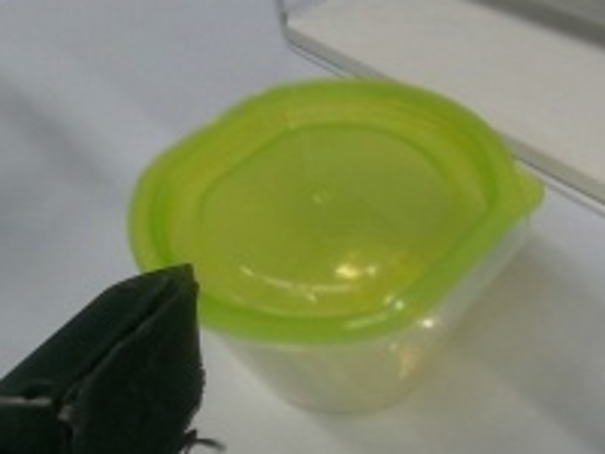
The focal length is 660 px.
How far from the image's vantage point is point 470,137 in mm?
187

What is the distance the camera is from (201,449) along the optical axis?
0.660ft

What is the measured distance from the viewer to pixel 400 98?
0.679 ft

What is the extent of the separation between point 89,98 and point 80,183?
0.233 ft

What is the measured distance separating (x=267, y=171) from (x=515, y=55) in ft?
0.526

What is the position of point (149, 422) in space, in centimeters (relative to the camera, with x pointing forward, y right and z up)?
(8.0, -1.8, -2.3)

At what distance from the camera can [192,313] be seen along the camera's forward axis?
9.2 centimetres

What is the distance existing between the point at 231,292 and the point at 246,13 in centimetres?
27.6

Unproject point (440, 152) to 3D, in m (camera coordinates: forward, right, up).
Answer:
(0.190, 0.040, 0.021)

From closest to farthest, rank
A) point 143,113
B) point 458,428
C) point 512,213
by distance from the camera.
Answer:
point 512,213 < point 458,428 < point 143,113

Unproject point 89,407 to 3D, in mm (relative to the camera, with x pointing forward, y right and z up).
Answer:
(68, -21, -18)

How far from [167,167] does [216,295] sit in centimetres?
5.2

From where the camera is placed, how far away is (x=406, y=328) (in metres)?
0.147

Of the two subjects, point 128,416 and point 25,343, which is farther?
point 25,343

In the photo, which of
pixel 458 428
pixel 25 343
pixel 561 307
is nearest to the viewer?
pixel 458 428

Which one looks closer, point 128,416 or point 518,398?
point 128,416

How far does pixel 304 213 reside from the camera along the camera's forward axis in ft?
0.611

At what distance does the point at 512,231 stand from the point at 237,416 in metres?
0.104

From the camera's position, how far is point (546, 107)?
0.884 ft

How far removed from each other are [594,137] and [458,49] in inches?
3.48

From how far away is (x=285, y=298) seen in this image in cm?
16.5

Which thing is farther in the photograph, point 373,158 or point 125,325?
point 373,158

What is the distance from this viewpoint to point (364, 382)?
193mm
